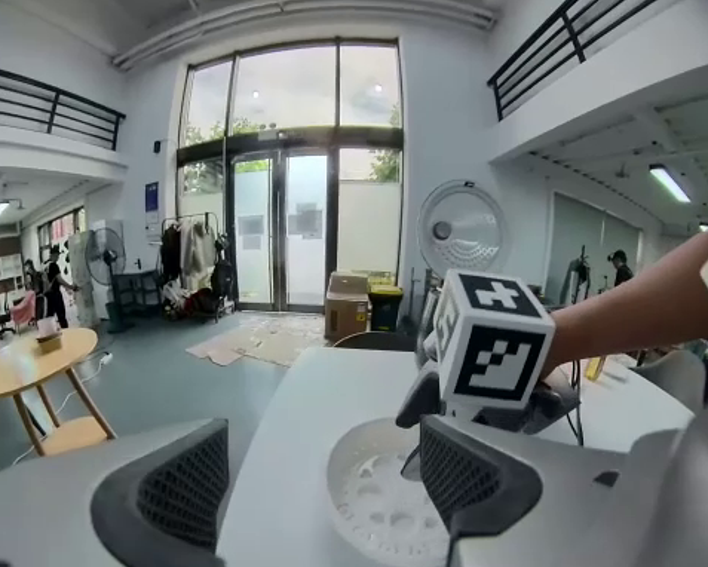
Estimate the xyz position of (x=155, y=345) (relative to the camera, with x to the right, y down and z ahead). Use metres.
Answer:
(-2.625, 0.760, 2.266)

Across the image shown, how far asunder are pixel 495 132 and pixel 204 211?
5248 millimetres

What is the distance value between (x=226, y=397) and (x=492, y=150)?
4893mm

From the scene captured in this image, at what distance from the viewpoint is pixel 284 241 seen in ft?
12.47

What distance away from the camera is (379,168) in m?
3.68

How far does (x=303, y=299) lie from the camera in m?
3.97

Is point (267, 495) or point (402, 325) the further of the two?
point (402, 325)

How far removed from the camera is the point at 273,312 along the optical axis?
12.658ft

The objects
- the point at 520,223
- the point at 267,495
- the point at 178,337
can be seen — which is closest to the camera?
the point at 267,495

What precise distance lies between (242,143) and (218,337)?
3391mm

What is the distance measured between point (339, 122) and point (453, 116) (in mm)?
1891

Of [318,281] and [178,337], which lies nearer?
[178,337]

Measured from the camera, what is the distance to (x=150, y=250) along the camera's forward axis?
3422 millimetres

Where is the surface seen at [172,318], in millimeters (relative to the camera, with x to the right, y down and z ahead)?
(-3197, 552, 3248)

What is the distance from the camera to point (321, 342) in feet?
8.92

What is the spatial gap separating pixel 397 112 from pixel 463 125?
1134 millimetres

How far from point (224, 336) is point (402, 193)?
3.50 metres

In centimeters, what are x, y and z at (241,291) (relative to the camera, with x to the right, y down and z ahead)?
(-210.8, 12.3, 392.4)

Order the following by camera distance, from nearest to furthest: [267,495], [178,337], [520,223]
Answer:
[267,495]
[178,337]
[520,223]

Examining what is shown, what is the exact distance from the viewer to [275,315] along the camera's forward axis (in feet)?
12.15

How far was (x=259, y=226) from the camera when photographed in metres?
3.77

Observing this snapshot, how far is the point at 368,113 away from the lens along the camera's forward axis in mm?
3519

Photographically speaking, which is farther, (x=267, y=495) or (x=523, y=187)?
(x=523, y=187)
